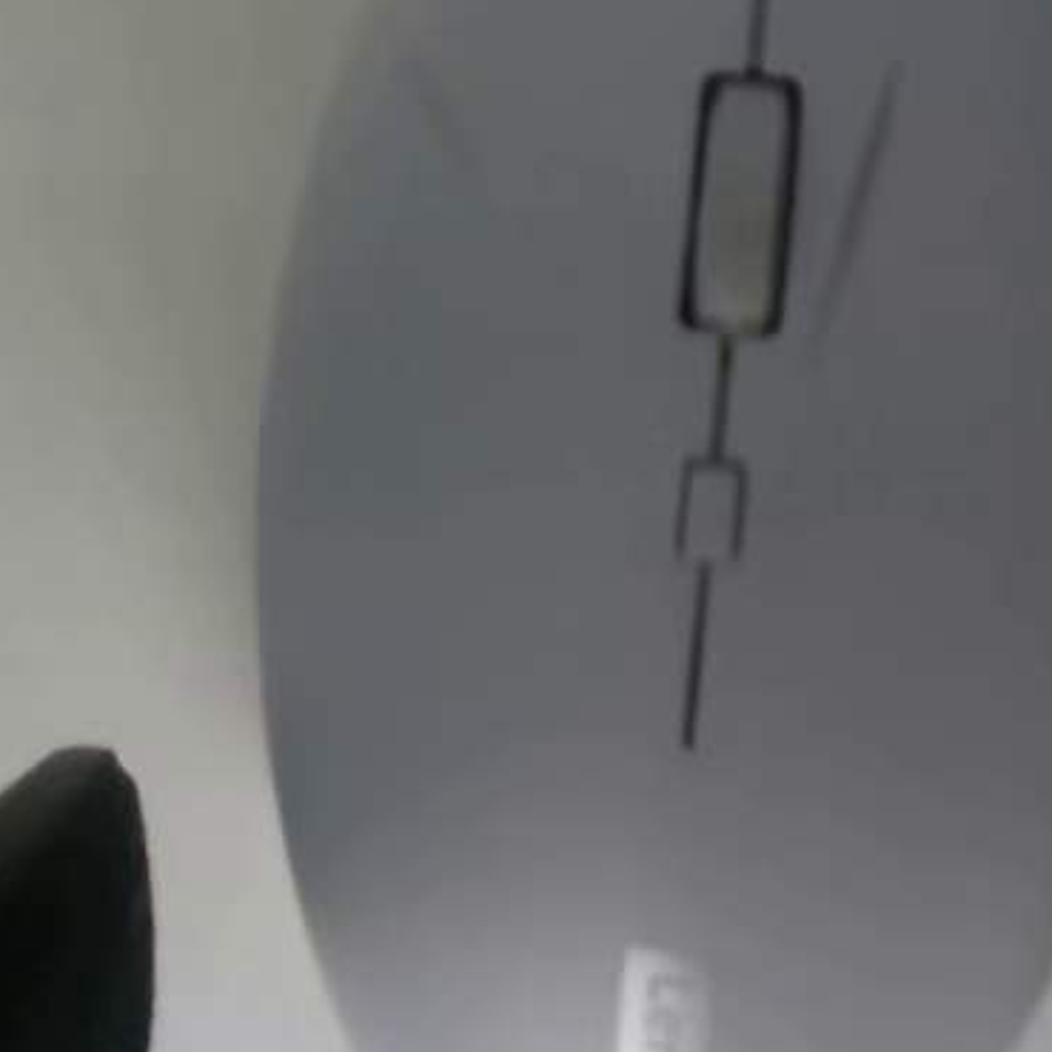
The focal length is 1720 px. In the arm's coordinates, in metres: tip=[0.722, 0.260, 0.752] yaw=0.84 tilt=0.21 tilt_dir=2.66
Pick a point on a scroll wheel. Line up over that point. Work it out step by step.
Scroll wheel: at (742, 203)
Where the gripper would land: (687, 811)
Gap right in the picture ≈ 0.004 m
Gap up in the picture ≈ 0.044 m
Picture right, in the arm's axes = (cos(yaw), sin(yaw)) = (cos(0.84), sin(0.84)) = (0.667, 0.745)
Picture up, in the arm's axes = (-sin(yaw), cos(yaw)) = (-0.745, 0.667)
Move = gap right × picture right + gap up × picture up = 0.004 × (0.667, 0.745) + 0.044 × (-0.745, 0.667) = (-0.030, 0.032) m
Target = tip + move = (0.722, 0.260) + (-0.030, 0.032) = (0.692, 0.292) m
Length of the move = √((-0.030)² + 0.032²) = 0.044 m
Lined up before the move (within 0.02 m)? 0.044 ≥ 0.02, so no
